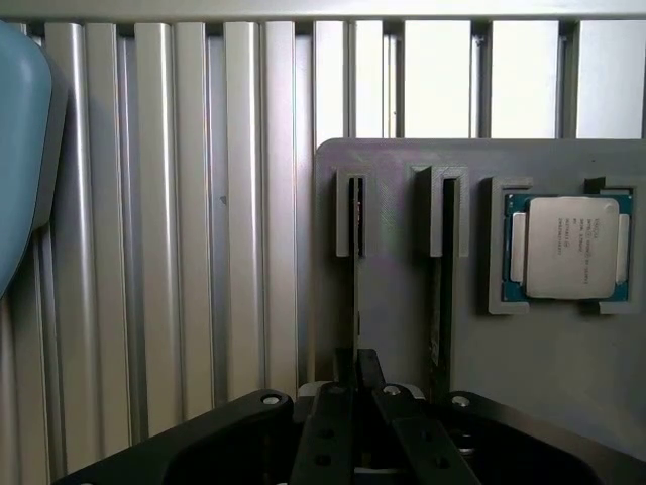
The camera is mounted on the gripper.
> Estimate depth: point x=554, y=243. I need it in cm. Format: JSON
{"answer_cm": 16}
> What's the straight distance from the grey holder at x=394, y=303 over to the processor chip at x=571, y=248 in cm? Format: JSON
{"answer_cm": 8}
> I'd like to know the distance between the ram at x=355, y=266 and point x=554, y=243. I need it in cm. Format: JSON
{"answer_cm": 8}
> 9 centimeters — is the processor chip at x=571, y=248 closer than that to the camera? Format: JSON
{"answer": false}
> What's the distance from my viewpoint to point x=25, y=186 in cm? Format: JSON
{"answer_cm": 15}
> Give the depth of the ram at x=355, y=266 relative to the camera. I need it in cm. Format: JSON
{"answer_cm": 16}
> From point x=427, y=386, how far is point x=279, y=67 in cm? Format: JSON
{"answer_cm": 16}
